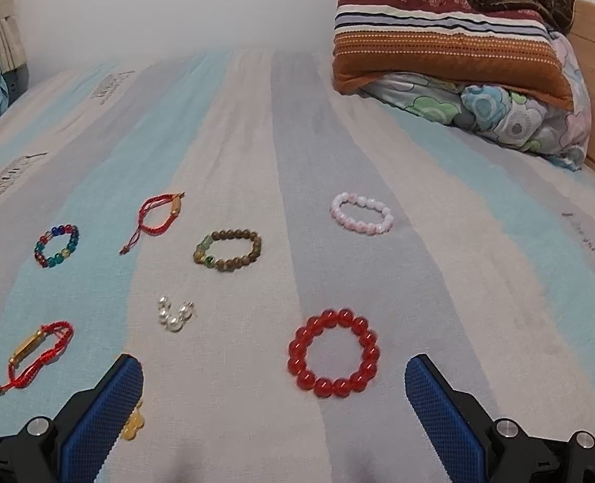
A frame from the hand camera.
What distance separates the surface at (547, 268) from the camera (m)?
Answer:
0.328 metres.
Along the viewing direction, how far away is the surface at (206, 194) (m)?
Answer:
0.380 metres.
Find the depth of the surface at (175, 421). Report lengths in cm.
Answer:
17.9 centimetres.
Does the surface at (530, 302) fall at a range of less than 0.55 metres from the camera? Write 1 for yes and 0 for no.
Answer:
1
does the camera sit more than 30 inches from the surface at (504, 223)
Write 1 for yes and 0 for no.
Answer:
0
